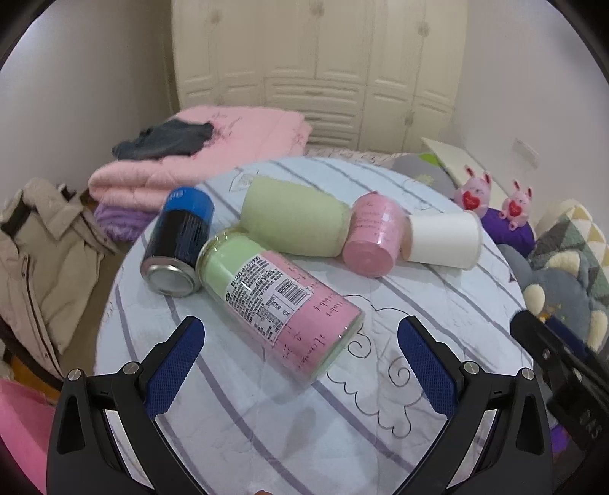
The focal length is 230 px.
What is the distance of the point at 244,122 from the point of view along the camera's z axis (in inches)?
41.97

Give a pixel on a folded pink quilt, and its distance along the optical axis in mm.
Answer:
(214, 152), 817 mm

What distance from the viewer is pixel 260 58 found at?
136.2 cm

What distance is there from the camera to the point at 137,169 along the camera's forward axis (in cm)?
73.2

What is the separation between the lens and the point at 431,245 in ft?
0.734

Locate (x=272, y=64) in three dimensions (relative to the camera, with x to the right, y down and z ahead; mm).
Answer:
(-207, -1442, 1398)

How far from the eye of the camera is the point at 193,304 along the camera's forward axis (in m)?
0.213

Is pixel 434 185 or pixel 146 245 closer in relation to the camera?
pixel 146 245

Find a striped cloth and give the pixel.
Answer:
(437, 304)

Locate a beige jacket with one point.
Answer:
(41, 252)

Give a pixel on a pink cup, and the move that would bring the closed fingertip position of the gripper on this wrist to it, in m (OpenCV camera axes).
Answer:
[375,238], offset (0.072, -0.046, 0.081)

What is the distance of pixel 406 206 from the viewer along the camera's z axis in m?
0.335

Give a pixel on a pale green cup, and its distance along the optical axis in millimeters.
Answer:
(292, 217), 223 millimeters

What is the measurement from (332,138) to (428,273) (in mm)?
1850

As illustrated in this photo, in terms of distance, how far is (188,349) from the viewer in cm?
9.0

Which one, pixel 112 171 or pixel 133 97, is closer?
pixel 112 171

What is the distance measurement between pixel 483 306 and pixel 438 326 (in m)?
0.082

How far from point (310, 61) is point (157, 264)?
187.9 centimetres

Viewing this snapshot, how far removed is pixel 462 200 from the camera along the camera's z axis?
0.548m

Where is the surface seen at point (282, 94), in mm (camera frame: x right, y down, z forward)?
(-134, -1251, 1581)

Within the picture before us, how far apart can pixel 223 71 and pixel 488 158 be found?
2.101m
